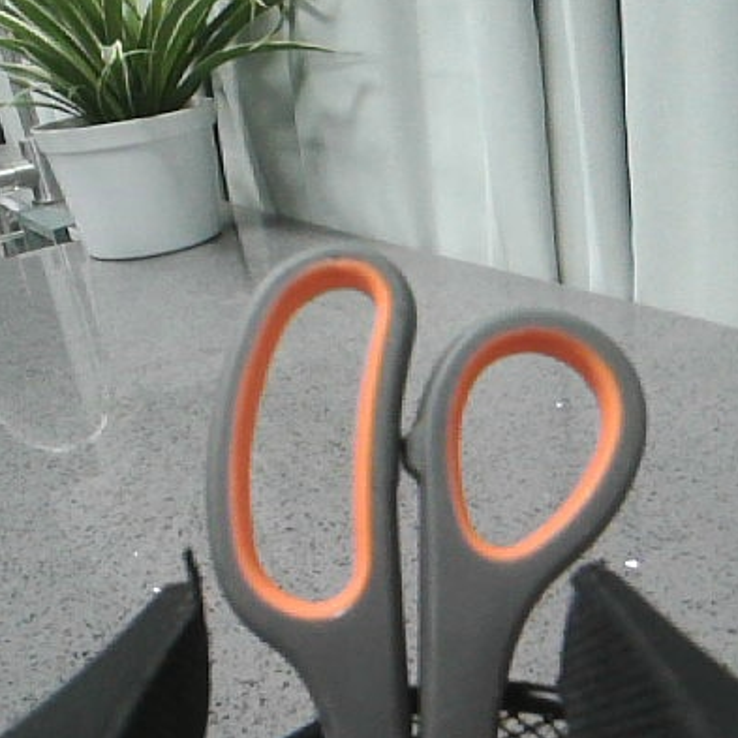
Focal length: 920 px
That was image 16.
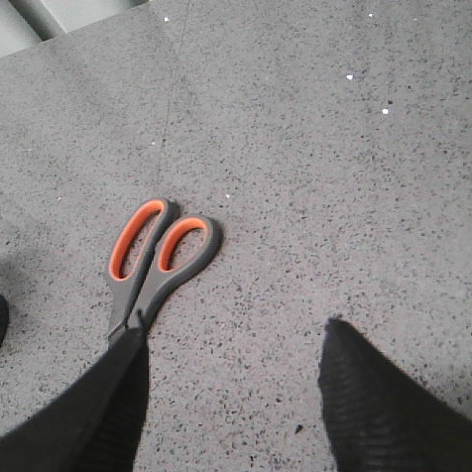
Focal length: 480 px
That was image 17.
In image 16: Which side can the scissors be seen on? right
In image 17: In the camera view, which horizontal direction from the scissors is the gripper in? right
